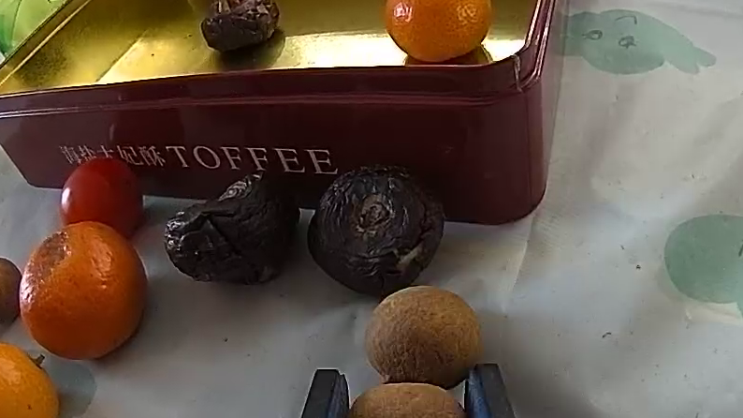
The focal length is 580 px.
Give your best guess for how wide the wrinkled dark fruit at column 374, row 231 is. About 1.3 in
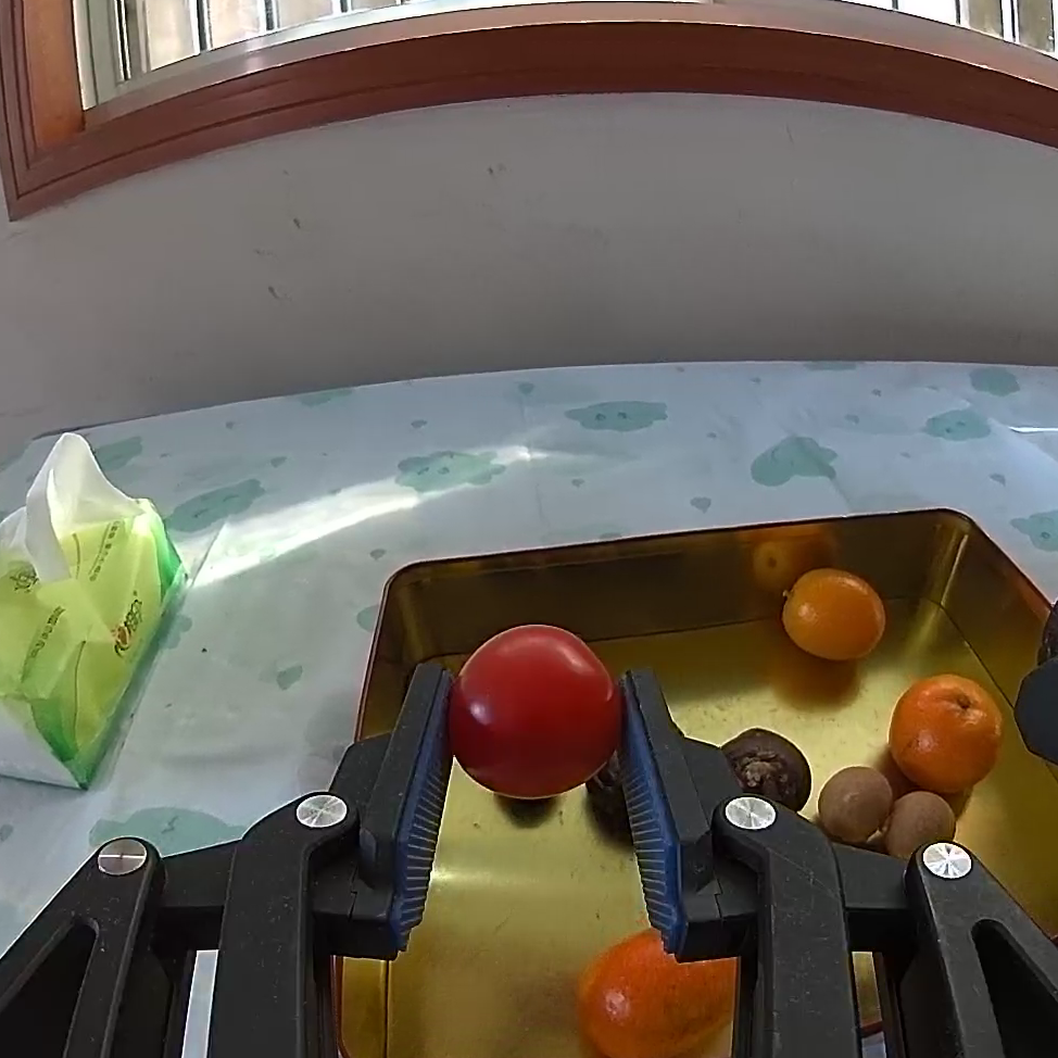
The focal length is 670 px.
Give your best guess for how wide the red tomato is. About 1.2 in
